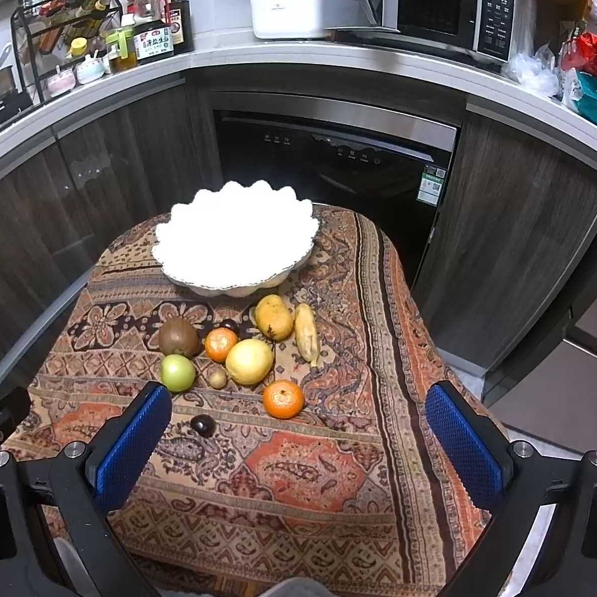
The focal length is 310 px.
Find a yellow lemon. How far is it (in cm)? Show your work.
Location: (249, 361)
Opposite edges: (239, 384), (260, 339)
Apparent span = √((260 - 239)² + (384 - 339)²) = 50 px
Physical span ≈ 6.0 cm
Distance = focal length × physical span / apparent span = 310 × 6.0 / 50 = 37.2 cm
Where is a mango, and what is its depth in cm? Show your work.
Location: (274, 318)
Opposite edges: (260, 299), (287, 338)
Apparent span = √((287 - 260)² + (338 - 299)²) = 47 px
Physical span ≈ 6.8 cm
Distance = focal length × physical span / apparent span = 310 × 6.8 / 47 = 44.9 cm
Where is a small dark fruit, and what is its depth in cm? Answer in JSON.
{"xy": [201, 424], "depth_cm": 32.5}
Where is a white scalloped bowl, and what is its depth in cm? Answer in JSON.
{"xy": [236, 238], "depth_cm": 56.7}
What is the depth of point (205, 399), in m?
0.364
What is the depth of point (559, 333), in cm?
46.9
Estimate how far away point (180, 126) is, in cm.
66.3
